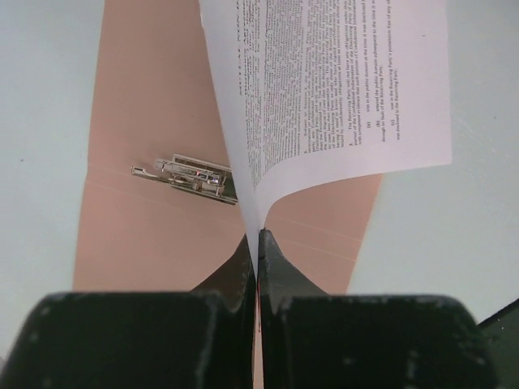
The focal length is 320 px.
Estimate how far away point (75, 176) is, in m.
0.353
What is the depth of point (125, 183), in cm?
34.1
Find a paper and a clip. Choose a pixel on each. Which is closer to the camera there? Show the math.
Paper: at (332, 87), depth ~ 26.4 cm
Clip: at (204, 178), depth ~ 31.9 cm
Depths: 26.4 < 31.9
Closer to the camera: paper
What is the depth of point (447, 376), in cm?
3.1
